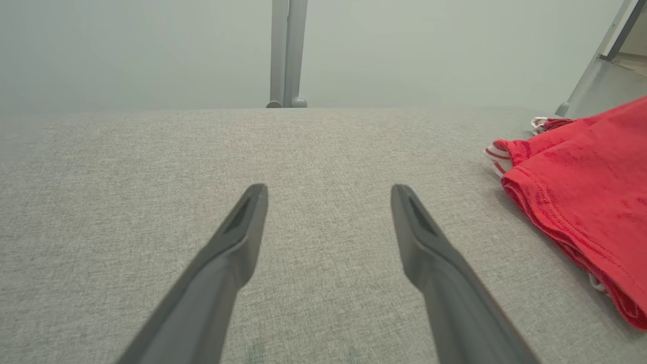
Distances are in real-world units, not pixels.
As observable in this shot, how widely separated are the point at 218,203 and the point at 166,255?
1.98 inches

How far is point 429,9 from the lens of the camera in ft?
2.20

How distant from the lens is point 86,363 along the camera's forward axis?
13.0 centimetres

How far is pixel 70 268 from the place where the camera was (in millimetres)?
162

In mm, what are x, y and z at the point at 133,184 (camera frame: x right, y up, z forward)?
(-137, -2, 219)

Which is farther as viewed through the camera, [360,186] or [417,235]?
[360,186]

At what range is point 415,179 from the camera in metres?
0.28

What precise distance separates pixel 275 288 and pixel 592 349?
18.6cm

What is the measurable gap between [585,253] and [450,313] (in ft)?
0.71

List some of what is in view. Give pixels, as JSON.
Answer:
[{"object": "garment", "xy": [628, 212]}]

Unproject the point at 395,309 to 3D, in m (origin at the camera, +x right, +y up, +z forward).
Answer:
(0.041, -0.072, 0.173)

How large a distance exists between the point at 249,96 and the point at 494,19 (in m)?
0.62

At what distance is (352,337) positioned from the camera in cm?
15.8

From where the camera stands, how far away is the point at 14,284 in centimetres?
15.0

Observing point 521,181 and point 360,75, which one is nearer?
point 521,181

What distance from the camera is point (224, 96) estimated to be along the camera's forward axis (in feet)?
2.19

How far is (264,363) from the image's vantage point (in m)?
0.14
